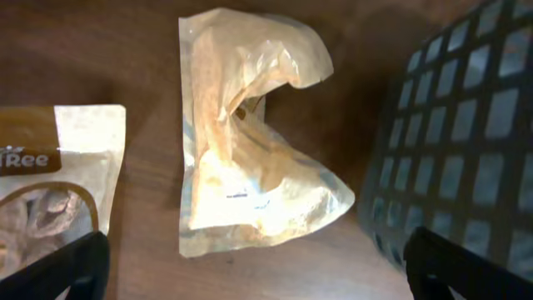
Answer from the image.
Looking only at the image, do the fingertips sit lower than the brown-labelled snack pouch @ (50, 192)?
yes

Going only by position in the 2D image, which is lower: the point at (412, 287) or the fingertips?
the point at (412, 287)

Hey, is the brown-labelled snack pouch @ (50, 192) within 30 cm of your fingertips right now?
yes

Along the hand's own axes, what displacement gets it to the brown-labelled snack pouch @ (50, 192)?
left: 15.3 cm, down: 3.7 cm, forward: 8.5 cm

